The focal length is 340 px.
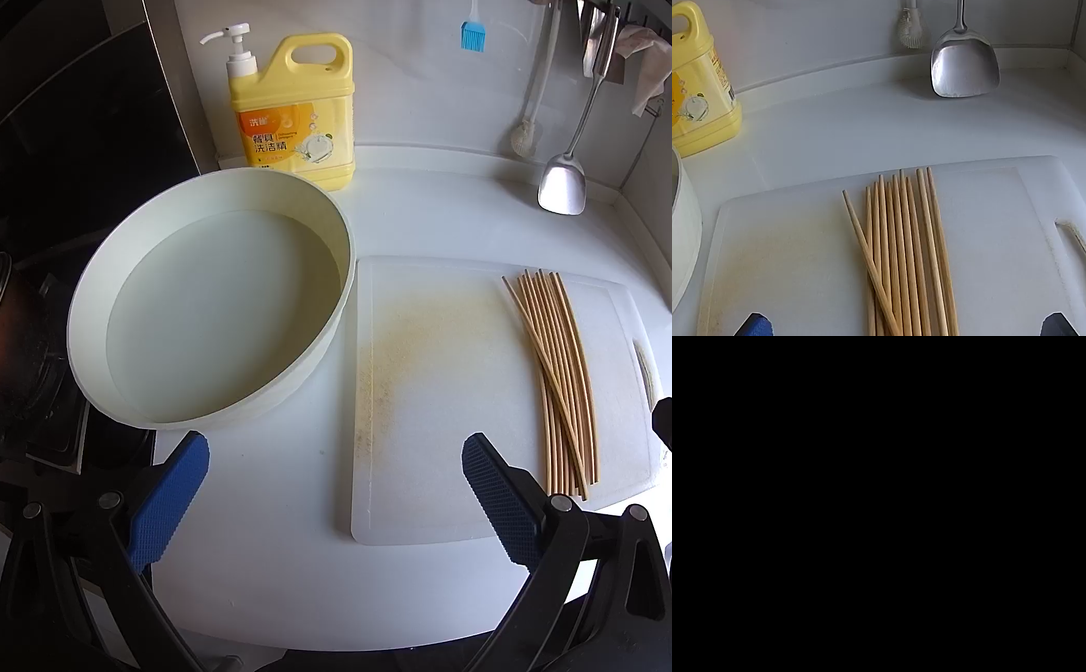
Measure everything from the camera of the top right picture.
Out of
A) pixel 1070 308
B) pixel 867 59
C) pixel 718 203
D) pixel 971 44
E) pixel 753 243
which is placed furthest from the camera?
pixel 867 59

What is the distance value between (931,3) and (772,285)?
412 mm

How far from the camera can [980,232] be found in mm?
290

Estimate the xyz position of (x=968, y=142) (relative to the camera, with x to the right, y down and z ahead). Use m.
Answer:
(0.106, -0.032, 0.391)

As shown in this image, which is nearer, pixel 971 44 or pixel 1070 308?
pixel 1070 308

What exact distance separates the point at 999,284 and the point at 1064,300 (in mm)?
60

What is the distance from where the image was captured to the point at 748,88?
0.495 m

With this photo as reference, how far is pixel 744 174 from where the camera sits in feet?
1.337

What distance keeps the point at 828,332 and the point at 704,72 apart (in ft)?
1.146

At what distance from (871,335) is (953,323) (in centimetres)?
6.4

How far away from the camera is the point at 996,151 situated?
0.376 m

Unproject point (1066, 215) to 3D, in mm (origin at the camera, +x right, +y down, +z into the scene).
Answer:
(185, 41, 292)

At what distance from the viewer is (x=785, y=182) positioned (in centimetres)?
38.3

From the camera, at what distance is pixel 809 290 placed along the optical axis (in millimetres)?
271

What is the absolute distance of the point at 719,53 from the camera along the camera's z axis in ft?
1.471

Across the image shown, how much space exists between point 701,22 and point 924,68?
327mm

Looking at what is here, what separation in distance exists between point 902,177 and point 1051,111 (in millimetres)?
252

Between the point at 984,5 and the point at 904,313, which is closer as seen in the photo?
the point at 904,313

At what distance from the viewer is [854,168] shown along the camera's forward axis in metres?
0.383

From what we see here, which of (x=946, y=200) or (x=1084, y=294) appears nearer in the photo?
(x=1084, y=294)

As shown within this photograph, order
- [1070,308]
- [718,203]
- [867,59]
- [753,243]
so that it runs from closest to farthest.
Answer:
[1070,308] < [753,243] < [718,203] < [867,59]

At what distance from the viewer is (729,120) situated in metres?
0.447

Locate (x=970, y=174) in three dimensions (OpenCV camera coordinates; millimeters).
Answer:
(95, 5, 340)
